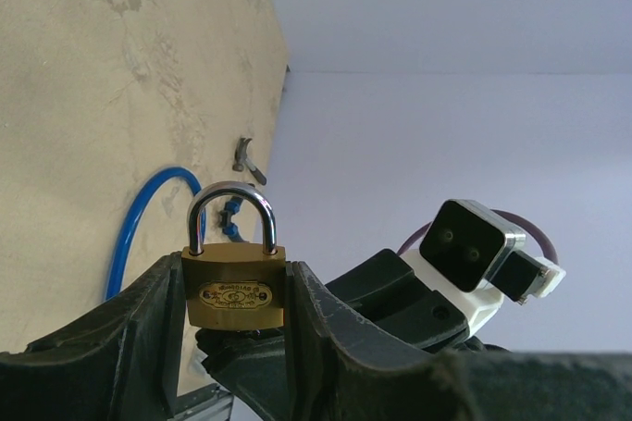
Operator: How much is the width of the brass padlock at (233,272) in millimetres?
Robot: 35
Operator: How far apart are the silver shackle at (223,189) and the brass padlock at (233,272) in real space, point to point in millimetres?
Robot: 28
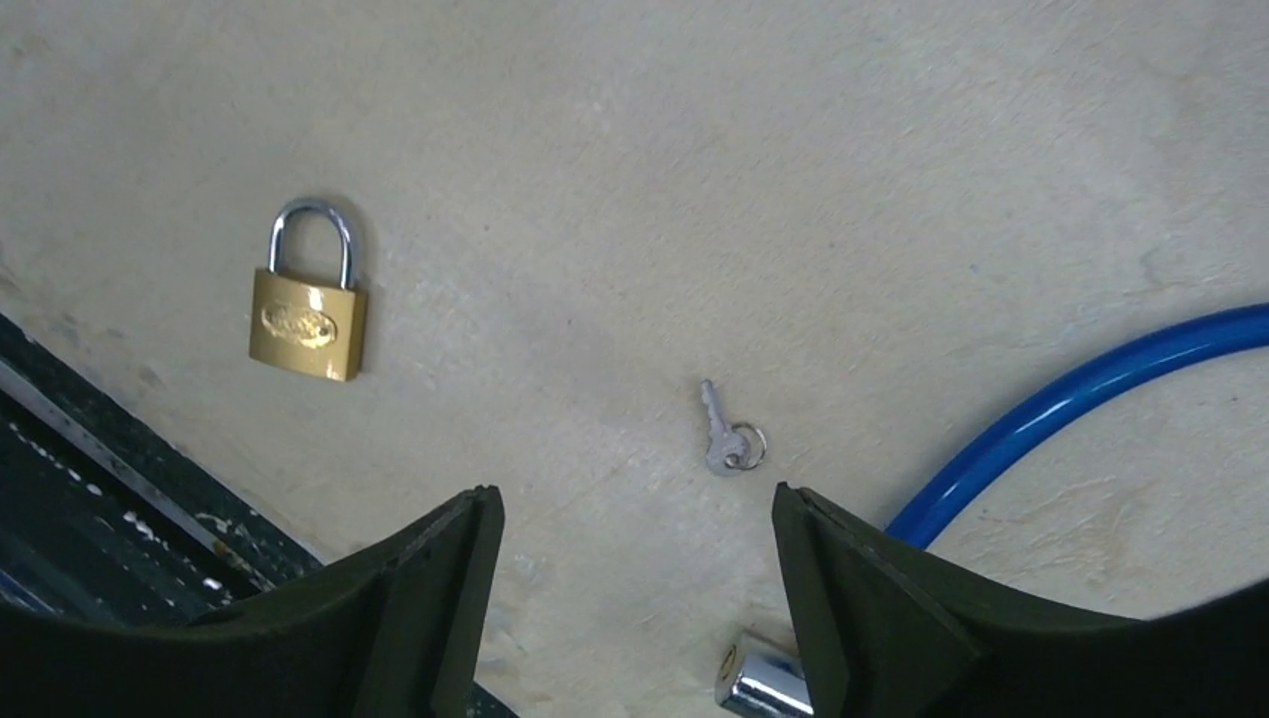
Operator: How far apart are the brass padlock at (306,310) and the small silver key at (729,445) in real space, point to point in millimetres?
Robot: 145
